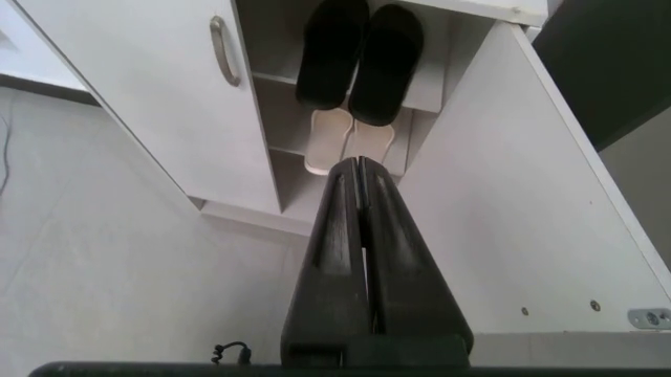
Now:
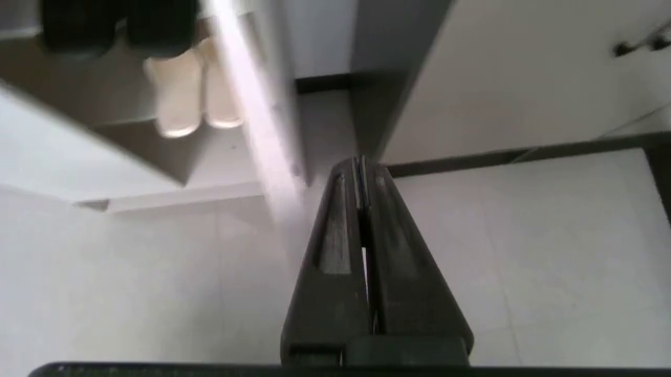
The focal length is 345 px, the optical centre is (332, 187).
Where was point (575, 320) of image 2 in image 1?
out of view
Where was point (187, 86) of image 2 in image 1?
[335, 139]
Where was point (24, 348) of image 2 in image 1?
[86, 304]
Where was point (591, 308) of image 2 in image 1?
out of view
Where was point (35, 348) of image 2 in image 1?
[94, 308]
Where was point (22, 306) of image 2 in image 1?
[99, 267]
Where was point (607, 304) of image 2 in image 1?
out of view
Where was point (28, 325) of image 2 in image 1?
[97, 285]
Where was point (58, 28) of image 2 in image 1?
[305, 84]
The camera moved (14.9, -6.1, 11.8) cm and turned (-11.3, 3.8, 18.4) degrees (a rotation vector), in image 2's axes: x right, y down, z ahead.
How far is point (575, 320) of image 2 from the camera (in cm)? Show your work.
Same point in image 1: out of view, so can't triangulate
Depth by eye: about 96.9 cm
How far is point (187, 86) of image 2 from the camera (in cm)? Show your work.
Same point in image 1: (335, 139)
Lens distortion: small
With the camera's turn undone = (335, 139) rotated by (11.3, -3.8, -18.4) degrees = (285, 73)
Parallax in x = 285 - 187 = 98 px
Pixels from centre = 285 - 332 = -47 px
Depth = (focal length * move right - pixels from centre * move ahead) / parallax = (345 * 14.9 - (-47) * 11.8) / 98 = (5140.5 - (-554.6)) / 98 = 5695.1 / 98 = 58.1 cm
